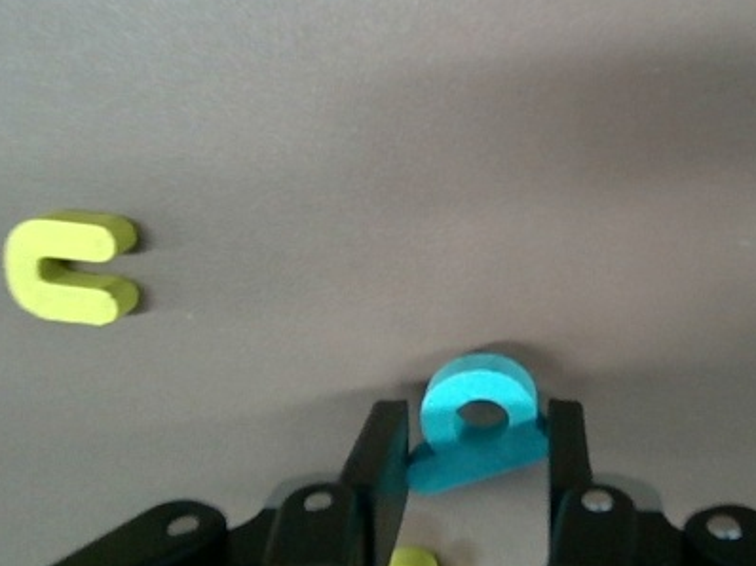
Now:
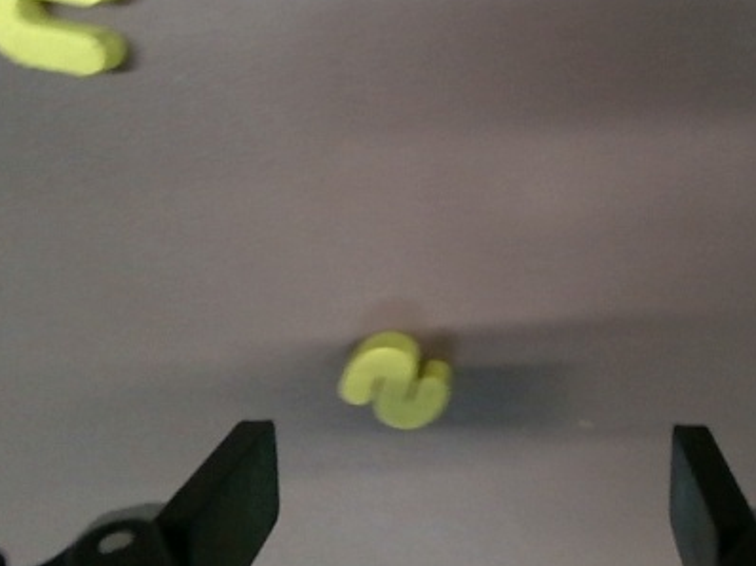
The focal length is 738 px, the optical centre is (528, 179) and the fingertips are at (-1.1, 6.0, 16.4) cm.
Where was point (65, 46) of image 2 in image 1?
[83, 298]
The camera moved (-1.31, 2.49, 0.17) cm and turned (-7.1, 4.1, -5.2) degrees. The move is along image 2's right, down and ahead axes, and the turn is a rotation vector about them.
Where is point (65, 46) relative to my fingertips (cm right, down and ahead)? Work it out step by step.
Match in image 1: (83, 298)
Lens distortion: small
With the camera's turn undone = (83, 298) rotated by (7.1, -4.1, 5.2) degrees = (7, 164)
Shift in y = 164 - 46 = 118 px
Pixels from centre = 164 - 179 = -15 px
Depth = (focal length * move down - pixels from centre * move ahead) / shift = (738 * 2.49 - (-15) * 0.17) / 118 = (1837.62 - (-2.55)) / 118 = 1840.17 / 118 = 15.6 cm
Right of the camera = (x - centre x) * depth / focal length = (65 - 528) * 15.6 / 738 = -9.8 cm
Down from the camera = (y - centre y) * depth / focal length = (46 - 179) * 15.6 / 738 = -2.8 cm
Offset = (right, down, depth) - fingertips = (-9.8, -2.8, 15.6) - (-1.1, 6.0, 16.4) = (-8.7, -8.8, -0.8) cm
Between the fingers? no
